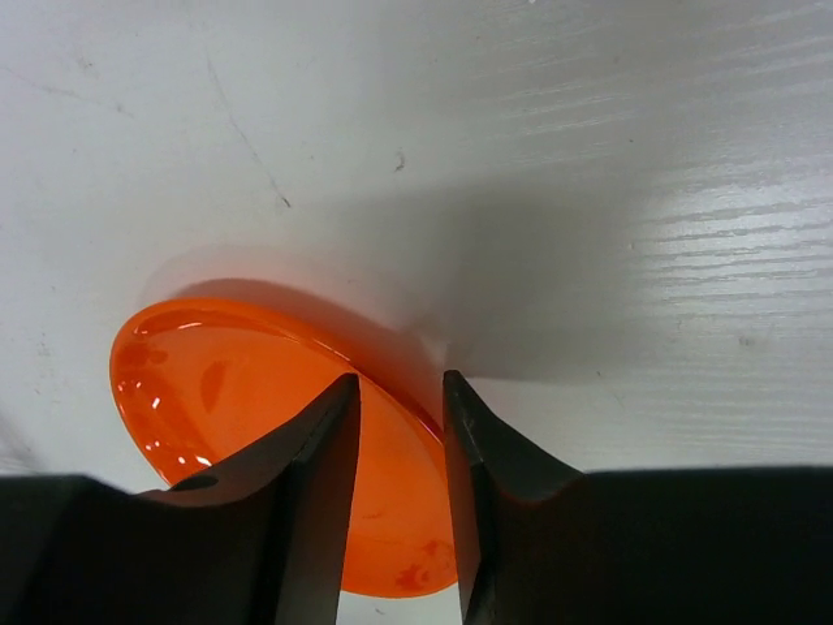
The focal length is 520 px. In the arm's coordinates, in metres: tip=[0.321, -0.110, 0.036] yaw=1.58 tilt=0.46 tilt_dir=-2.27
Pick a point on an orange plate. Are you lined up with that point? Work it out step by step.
Orange plate: pixel (210, 374)
Spot straight below the gripper: (413, 362)
Gap right in the image ≈ -0.077 m
Gap up in the image ≈ -0.022 m
Image right, in the arm's axes = (cos(yaw), sin(yaw)) = (cos(1.58), sin(1.58)) = (-0.009, 1.000)
Image up, in the arm's axes = (-sin(yaw), cos(yaw)) = (-1.000, -0.009)
Move = gap right × image right + gap up × image up = -0.077 × (-0.009, 1.000) + (-0.022) × (-1.000, -0.009) = (0.023, -0.077) m
Target = tip + move = (0.321, -0.110) + (0.023, -0.077) = (0.344, -0.187) m
Distance to move = √(0.023² + (-0.077)²) = 0.080 m
Lined up (within 0.02 m)? 0.080 ≥ 0.02, so no
